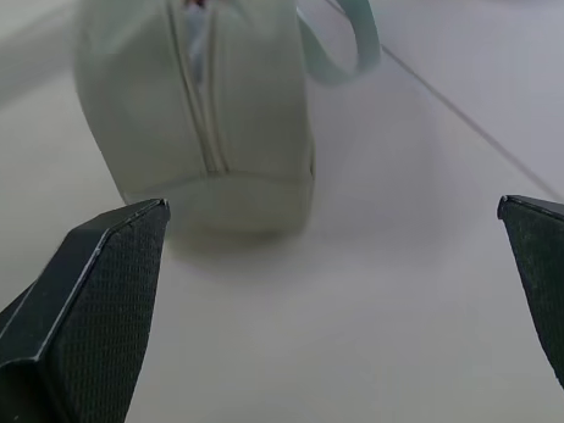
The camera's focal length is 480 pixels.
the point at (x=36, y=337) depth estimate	5.9 centimeters
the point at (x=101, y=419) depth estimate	6.9 centimeters
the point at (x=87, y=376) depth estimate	6.6 centimeters
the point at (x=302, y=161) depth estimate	23.2 centimeters
